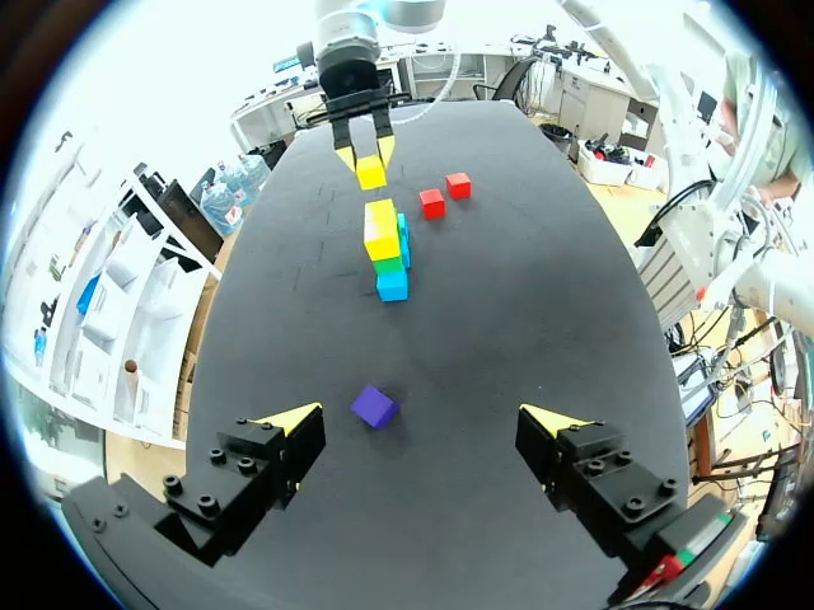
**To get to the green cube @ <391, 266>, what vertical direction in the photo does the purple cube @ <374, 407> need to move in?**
Up.

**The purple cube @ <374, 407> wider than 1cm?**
Yes.

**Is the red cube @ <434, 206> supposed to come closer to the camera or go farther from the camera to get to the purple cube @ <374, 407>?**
Closer.

